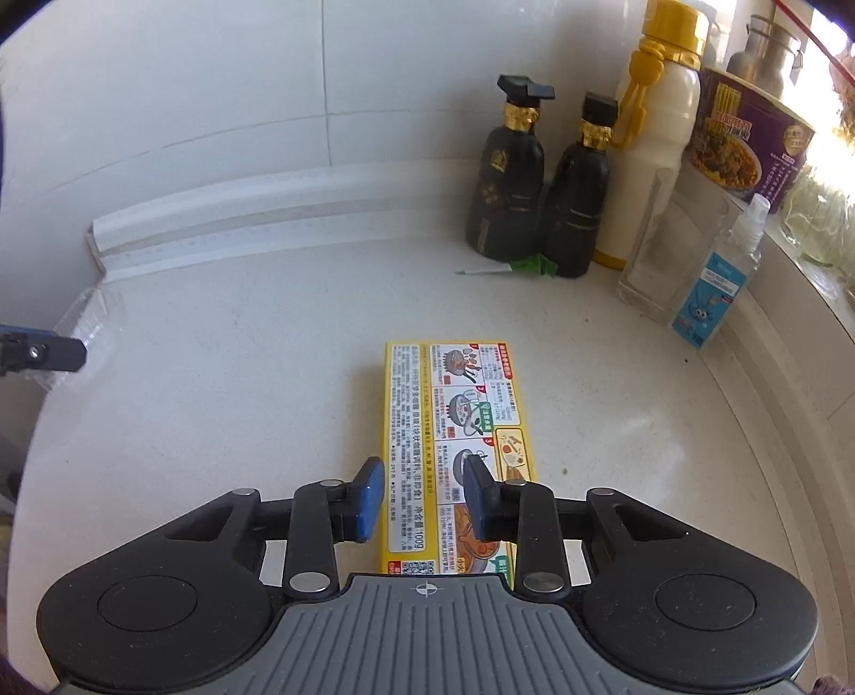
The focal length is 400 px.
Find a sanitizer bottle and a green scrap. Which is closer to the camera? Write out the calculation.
Sanitizer bottle: at (710, 288), depth: about 23.7 cm
Green scrap: at (528, 264), depth: about 31.7 cm
Compare the depths: 23.7 < 31.7
Closer to the camera: sanitizer bottle
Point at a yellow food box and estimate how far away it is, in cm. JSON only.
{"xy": [455, 406], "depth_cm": 18.2}
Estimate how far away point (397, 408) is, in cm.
18.1
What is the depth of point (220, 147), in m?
0.265
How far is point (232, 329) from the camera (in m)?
0.264
